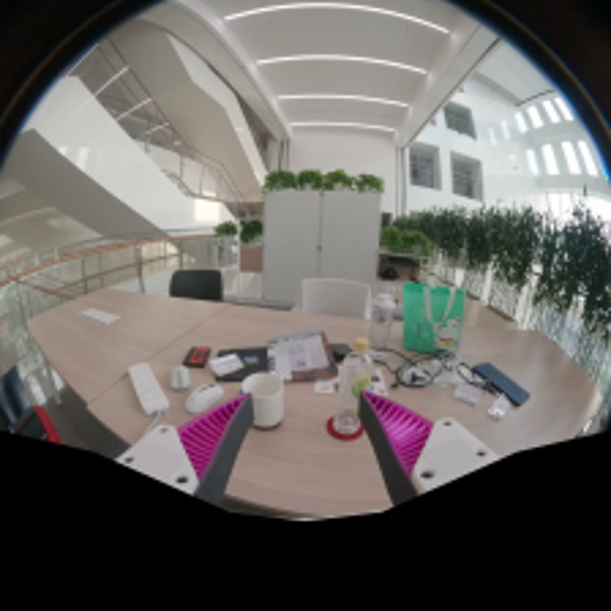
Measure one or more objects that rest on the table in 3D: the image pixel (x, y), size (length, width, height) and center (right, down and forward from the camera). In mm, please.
white mug: [265, 391], [85, 78, 104], [-91, 217, 491] mm

